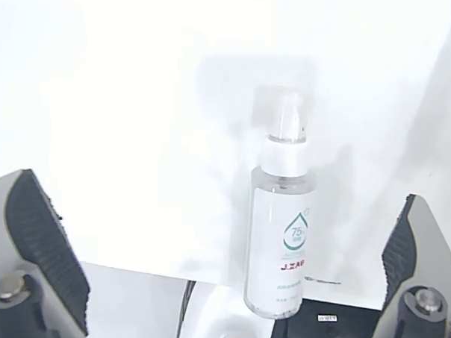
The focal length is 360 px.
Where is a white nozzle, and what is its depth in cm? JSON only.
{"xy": [286, 156], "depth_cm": 19.5}
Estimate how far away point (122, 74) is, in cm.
20.7
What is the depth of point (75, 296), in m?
0.10
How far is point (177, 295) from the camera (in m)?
0.97
